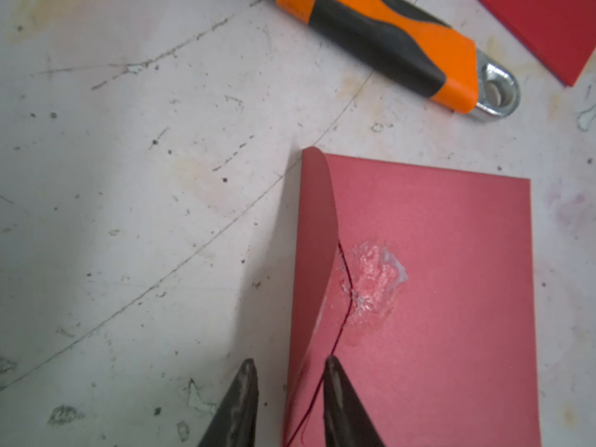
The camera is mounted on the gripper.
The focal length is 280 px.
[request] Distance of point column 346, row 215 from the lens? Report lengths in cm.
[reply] About 11.5 cm from the camera.
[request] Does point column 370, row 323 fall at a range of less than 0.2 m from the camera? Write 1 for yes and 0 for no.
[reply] 1
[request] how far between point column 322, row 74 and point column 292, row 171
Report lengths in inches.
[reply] 1.7 in or so.
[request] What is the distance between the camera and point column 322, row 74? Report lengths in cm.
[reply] 12.0 cm from the camera.
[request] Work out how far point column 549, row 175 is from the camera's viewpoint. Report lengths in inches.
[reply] It's about 5.3 in away.
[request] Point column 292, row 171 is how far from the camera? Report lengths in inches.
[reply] That's 4.5 in.
